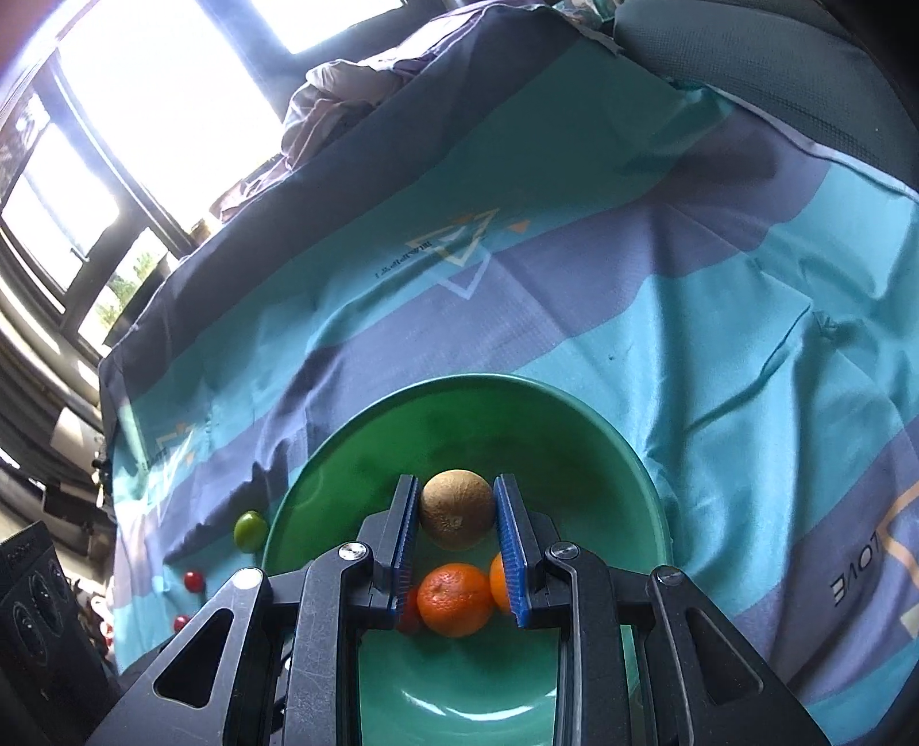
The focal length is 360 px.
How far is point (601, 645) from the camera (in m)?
0.049
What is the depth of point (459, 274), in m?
0.382
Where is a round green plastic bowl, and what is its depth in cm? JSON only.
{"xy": [486, 687], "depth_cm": 14.8}
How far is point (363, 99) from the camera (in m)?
0.385
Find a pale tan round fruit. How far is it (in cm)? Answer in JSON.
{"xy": [458, 501], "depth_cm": 10.7}
